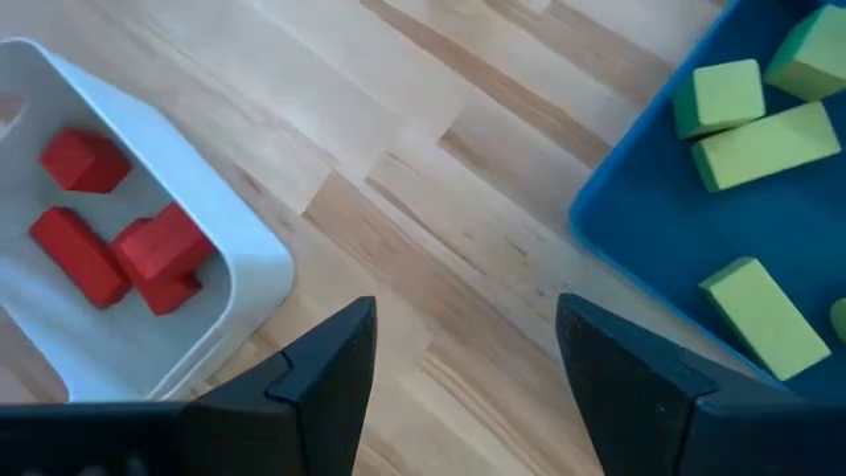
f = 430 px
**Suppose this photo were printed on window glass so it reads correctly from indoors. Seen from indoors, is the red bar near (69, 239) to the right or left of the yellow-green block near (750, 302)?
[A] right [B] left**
B

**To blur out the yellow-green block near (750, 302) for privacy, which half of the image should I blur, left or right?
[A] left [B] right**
B

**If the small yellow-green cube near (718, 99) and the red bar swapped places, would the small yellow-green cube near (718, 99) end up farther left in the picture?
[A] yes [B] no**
A

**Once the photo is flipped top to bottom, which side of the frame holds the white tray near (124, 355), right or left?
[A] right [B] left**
B

